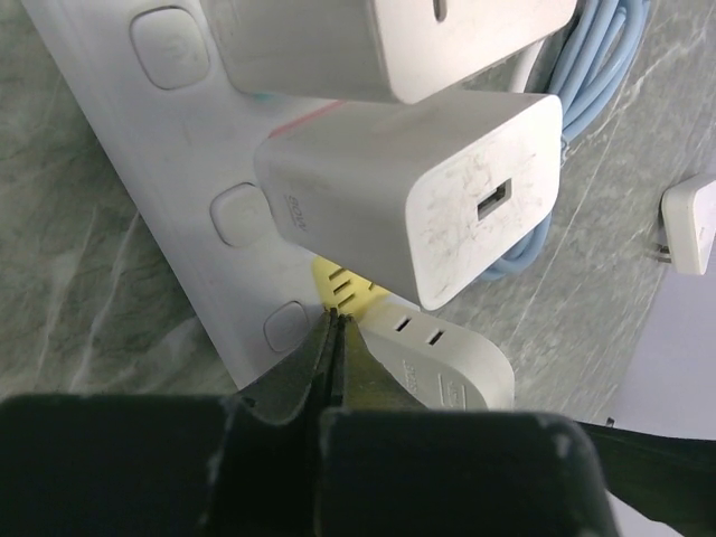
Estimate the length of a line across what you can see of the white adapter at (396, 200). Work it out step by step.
Actual span ≈ 7.4 cm
Opposite edges: (269, 200), (555, 200)
Span in pixels = 555 - 269 = 286 px
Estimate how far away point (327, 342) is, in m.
0.114
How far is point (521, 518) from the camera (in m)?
0.028
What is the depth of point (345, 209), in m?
0.094
